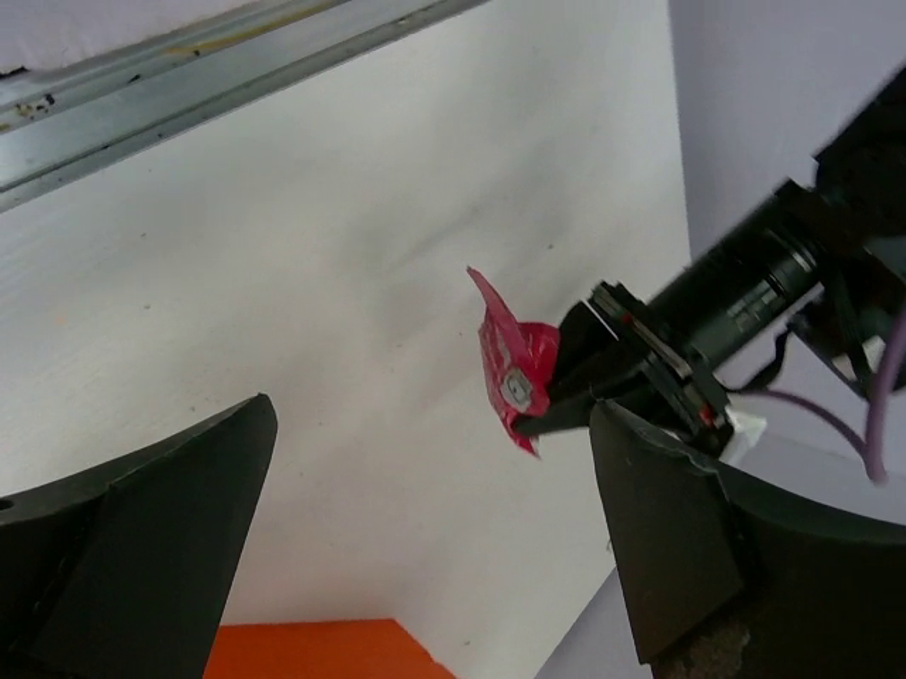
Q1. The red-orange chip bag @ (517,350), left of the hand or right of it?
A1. right

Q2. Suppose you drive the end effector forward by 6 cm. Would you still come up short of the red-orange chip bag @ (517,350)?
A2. yep

